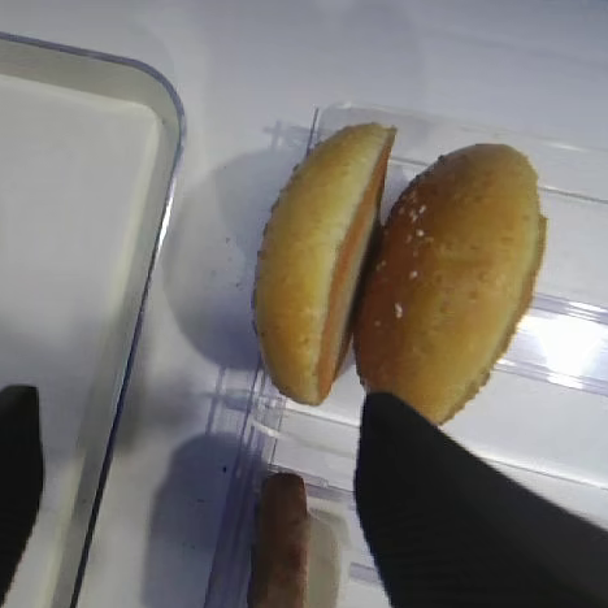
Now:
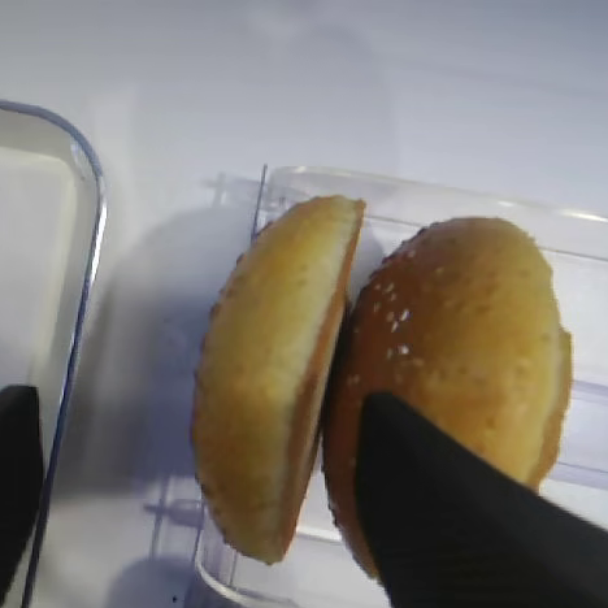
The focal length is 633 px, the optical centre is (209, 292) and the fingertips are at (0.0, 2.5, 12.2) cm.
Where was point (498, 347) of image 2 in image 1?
[490, 224]
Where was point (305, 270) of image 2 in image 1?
[348, 165]
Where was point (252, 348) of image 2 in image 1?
[305, 219]
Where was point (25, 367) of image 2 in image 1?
[109, 277]
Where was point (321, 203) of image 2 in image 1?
[362, 126]
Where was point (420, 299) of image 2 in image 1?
[435, 196]
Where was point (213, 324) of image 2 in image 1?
[274, 213]
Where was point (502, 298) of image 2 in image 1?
[495, 189]
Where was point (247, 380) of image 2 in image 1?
[301, 243]
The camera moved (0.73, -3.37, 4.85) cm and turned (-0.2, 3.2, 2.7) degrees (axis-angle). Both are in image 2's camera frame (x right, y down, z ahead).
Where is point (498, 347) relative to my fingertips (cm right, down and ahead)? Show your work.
In image 1: (490, 224)
Lens distortion: small
Without the rotation = (490, 224) rotated by (0.2, -3.2, -2.7) degrees = (445, 211)
Shift in y = 211 - 347 = -136 px
Pixels from centre = 211 - 292 = -81 px
Depth = (focal length × move down - pixels from centre × move ahead) / shift = (633 × (-3.37) - (-81) × 4.85) / (-136) = (-2133.21 - (-392.85)) / (-136) = -1740.36 / (-136) = 12.8 cm
Right of the camera = (x - centre x) × depth / focal length = (498 - 209) × 12.8 / 633 = 5.8 cm
Down from the camera = (y - centre y) × depth / focal length = (347 - 292) × 12.8 / 633 = 1.1 cm
From the fingertips = (right, down, depth) - fingertips = (5.8, 1.1, 12.8) - (0.0, 2.5, 12.2) = (5.8, -1.4, 0.6) cm
Is that point where the fingertips would close? no
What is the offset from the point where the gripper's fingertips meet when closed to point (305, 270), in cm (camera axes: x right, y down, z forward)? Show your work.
In image 1: (348, 165)
Lens distortion: small
Without the rotation = (348, 165) rotated by (0.2, -3.2, -2.7) degrees = (305, 159)
Shift in y = 159 - 270 = -111 px
Pixels from centre = 159 - 292 = -133 px
Depth = (focal length × move down - pixels from centre × move ahead) / shift = (633 × (-3.37) - (-133) × 4.85) / (-111) = (-2133.21 - (-645.05)) / (-111) = -1488.16 / (-111) = 13.4 cm
Right of the camera = (x - centre x) × depth / focal length = (305 - 209) × 13.4 / 633 = 2.0 cm
Down from the camera = (y - centre y) × depth / focal length = (270 - 292) × 13.4 / 633 = -0.5 cm
From the fingertips = (right, down, depth) - fingertips = (2.0, -0.5, 13.4) - (0.0, 2.5, 12.2) = (2.0, -3.0, 1.2) cm
Is that point where the fingertips would close? no
